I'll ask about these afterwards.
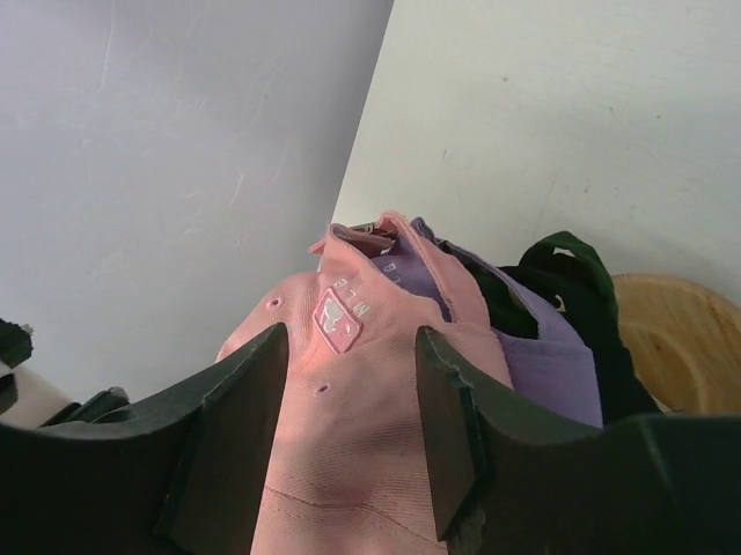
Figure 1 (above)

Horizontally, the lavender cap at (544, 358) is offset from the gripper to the right.
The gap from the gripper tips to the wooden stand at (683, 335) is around 22.8 cm.
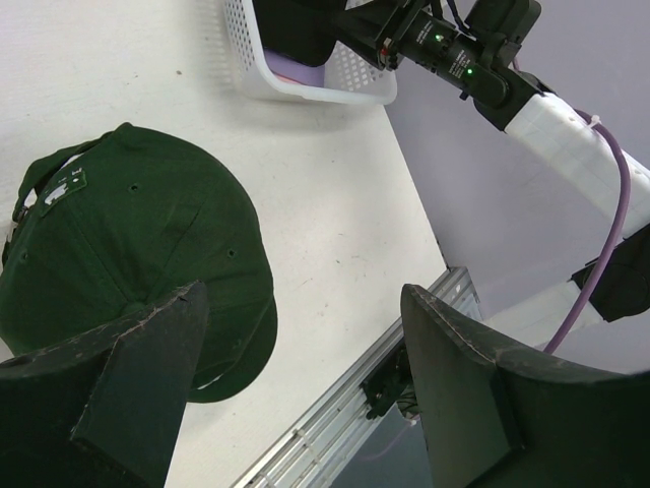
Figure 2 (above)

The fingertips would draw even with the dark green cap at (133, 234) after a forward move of 6.1 cm.
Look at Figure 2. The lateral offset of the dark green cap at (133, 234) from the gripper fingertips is 9.6 cm to the left.
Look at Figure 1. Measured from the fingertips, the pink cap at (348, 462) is 4.3 cm away.
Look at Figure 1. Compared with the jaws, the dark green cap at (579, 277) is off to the right.
